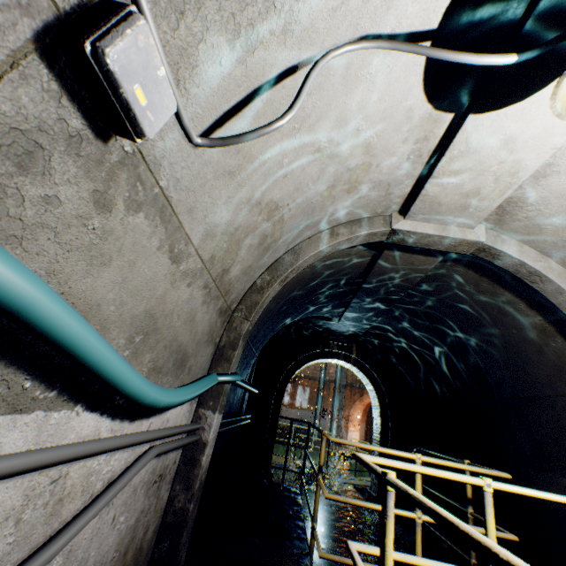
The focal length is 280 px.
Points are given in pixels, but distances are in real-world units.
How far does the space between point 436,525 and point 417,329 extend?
4.23 m

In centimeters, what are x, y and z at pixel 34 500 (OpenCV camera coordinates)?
(-90, 79, 103)

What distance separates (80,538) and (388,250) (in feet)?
13.4

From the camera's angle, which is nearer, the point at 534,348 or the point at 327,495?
the point at 327,495

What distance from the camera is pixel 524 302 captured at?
12.6ft

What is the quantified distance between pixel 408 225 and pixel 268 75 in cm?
252

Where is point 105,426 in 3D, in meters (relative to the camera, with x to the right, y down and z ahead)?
(-0.85, 0.69, 1.36)

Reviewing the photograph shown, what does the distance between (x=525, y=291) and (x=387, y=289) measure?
1.98 meters

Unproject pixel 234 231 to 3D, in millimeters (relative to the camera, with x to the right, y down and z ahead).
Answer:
(-370, -397, 2172)

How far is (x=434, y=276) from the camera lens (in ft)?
15.3

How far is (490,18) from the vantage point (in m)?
1.74

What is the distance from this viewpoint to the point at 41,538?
1.09 m

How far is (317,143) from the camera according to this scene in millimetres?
2168

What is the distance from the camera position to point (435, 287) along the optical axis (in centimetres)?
489

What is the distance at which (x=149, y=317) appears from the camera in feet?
5.05

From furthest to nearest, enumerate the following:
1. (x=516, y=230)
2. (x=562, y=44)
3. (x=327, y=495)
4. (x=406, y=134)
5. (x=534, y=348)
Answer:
1. (x=534, y=348)
2. (x=516, y=230)
3. (x=327, y=495)
4. (x=406, y=134)
5. (x=562, y=44)

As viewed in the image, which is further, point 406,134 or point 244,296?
point 244,296

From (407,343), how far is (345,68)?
678 cm

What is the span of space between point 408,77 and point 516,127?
1.01 meters

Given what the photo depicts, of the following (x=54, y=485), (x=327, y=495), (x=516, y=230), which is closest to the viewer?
(x=54, y=485)

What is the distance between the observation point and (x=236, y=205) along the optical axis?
1.99m

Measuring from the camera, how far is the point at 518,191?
9.40 ft
